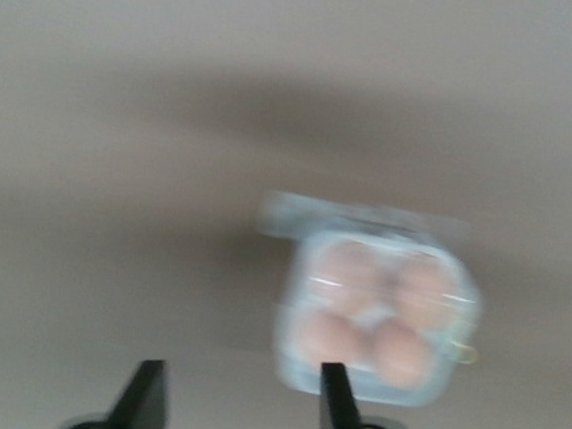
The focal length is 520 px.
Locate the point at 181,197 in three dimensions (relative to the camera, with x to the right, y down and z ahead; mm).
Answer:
(-65, -11, 324)

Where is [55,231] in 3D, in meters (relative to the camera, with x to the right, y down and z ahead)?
(-0.145, 0.011, 0.324)

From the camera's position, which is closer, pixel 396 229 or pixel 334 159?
pixel 334 159

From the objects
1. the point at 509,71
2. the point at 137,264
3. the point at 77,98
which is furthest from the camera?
the point at 137,264

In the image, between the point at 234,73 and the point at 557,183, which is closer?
the point at 234,73

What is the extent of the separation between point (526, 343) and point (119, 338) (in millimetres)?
299

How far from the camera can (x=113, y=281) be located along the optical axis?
34.3cm

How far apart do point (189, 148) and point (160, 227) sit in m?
0.056

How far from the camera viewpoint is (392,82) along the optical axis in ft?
1.018

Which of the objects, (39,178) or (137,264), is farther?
(137,264)

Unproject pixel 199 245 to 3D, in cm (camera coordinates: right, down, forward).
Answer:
(-5.6, 2.0, 33.8)

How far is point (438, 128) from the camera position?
325mm

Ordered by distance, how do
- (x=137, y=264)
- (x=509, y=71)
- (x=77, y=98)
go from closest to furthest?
(x=77, y=98)
(x=509, y=71)
(x=137, y=264)

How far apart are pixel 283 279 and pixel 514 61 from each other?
200 mm

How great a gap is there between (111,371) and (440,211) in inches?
10.01

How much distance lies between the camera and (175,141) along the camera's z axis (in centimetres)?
30.9

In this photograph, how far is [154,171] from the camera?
31.5cm

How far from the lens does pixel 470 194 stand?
34.4cm

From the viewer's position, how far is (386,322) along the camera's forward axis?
348mm

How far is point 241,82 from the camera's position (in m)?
0.299

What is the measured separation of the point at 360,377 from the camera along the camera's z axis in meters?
0.357

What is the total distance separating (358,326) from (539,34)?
21.1cm

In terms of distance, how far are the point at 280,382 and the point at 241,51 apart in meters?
0.238
